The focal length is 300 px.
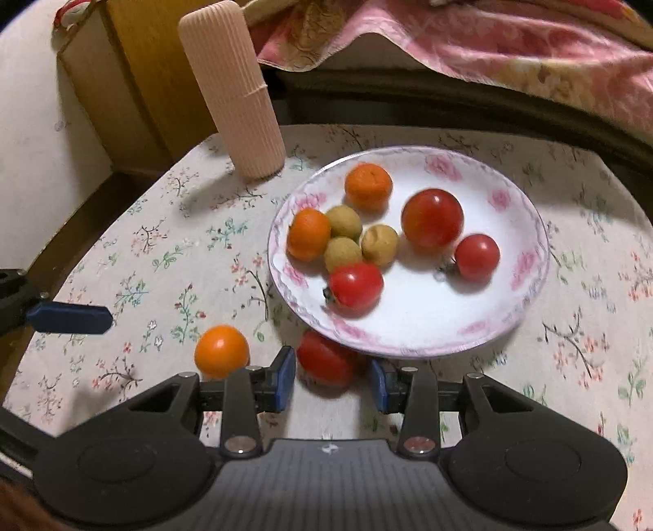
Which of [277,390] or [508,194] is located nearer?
[277,390]

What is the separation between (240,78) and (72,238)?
97.8 centimetres

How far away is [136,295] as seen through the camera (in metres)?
0.235

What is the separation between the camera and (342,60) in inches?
10.05

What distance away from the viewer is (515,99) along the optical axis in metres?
0.195

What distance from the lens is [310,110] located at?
11.76 inches

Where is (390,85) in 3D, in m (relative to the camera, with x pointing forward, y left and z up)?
(0.254, -0.061, 0.199)

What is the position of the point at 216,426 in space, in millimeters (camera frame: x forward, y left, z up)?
(160, 68, -85)

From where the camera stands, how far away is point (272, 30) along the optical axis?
24.5cm

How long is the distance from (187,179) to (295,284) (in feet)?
0.838

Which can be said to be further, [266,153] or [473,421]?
[266,153]

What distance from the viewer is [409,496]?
42 millimetres

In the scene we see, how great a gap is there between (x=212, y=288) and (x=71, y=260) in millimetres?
982

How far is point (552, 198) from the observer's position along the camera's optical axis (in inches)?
8.23

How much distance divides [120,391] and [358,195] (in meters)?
0.235

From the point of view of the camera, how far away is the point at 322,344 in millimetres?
153

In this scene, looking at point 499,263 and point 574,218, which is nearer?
point 499,263

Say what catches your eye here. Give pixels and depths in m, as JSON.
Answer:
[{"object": "loose tomato", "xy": [324, 360], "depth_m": 0.150}]
